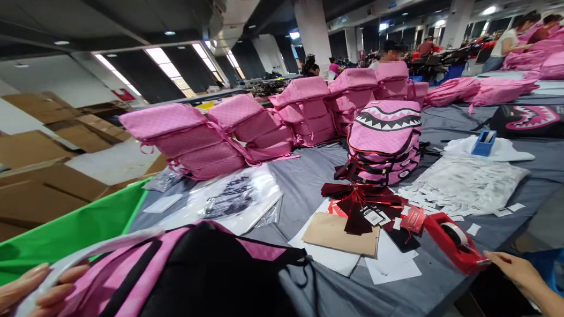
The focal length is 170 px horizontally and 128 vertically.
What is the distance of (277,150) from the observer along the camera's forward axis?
1.325 m

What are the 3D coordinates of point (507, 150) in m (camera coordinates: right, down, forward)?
(1.211, -0.068, 0.620)

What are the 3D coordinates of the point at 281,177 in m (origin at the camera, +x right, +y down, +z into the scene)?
(0.001, 0.160, 1.078)

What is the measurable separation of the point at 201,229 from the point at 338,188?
24.15 inches

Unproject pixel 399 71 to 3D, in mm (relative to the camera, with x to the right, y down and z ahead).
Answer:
(910, -922, 1178)

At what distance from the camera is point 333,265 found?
0.508m

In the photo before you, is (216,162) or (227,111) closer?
(227,111)

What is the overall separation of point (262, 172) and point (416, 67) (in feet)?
23.346

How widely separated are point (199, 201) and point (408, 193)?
3.820 feet

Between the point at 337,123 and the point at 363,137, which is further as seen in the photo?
the point at 337,123

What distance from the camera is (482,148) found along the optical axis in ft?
2.107

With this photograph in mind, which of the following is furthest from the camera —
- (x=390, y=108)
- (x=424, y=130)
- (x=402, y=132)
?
(x=424, y=130)

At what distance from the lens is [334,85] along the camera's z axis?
1135mm

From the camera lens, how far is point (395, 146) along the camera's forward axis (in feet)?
2.222

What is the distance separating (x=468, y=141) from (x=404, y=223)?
0.860 meters

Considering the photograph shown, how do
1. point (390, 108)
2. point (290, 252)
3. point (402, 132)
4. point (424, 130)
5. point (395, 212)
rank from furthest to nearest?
point (424, 130) > point (390, 108) > point (402, 132) > point (395, 212) > point (290, 252)

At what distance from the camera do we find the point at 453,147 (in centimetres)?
78.4

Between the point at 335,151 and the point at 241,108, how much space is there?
0.690 metres

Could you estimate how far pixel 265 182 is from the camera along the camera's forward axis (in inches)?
42.52

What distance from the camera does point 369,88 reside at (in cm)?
113.6

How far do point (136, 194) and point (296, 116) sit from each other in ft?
5.670

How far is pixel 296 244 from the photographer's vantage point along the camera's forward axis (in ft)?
2.036

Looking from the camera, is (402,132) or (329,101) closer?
(402,132)
